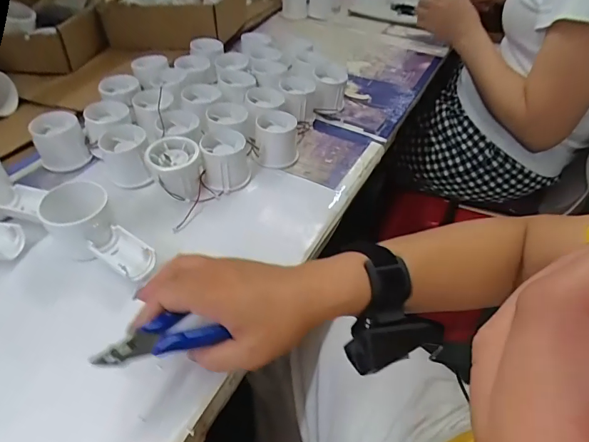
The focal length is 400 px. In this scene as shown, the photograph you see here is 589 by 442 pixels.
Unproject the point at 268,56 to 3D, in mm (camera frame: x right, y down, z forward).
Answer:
(-42, -267, 653)

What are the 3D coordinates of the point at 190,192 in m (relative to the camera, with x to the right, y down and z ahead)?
(-0.115, -0.032, 0.441)

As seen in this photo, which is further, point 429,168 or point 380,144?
point 429,168

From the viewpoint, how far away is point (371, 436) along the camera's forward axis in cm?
45.1

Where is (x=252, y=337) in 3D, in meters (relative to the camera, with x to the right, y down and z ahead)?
(-0.028, 0.078, 0.269)

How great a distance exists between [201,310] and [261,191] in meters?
0.219

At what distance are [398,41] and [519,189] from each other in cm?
39.3

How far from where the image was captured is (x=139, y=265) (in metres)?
0.377

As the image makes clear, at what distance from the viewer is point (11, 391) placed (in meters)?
0.307

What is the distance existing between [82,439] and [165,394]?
0.061 metres

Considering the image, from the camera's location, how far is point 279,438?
621 mm

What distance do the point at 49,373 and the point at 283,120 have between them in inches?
14.01

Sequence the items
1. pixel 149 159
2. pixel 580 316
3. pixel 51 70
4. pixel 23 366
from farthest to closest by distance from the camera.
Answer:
1. pixel 51 70
2. pixel 149 159
3. pixel 23 366
4. pixel 580 316

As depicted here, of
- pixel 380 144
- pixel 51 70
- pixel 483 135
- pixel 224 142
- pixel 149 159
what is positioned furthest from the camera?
pixel 483 135

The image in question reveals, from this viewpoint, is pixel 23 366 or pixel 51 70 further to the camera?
pixel 51 70

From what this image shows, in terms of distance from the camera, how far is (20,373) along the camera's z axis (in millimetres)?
318

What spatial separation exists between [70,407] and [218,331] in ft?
0.424

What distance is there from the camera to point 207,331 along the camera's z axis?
0.906ft

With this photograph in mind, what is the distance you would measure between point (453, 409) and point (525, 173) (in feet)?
1.693

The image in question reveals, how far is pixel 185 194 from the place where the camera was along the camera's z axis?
1.447 feet

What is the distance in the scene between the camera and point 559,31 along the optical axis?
568 millimetres

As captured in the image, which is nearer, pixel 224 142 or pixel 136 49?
pixel 224 142

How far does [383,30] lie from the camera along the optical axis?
0.874 meters
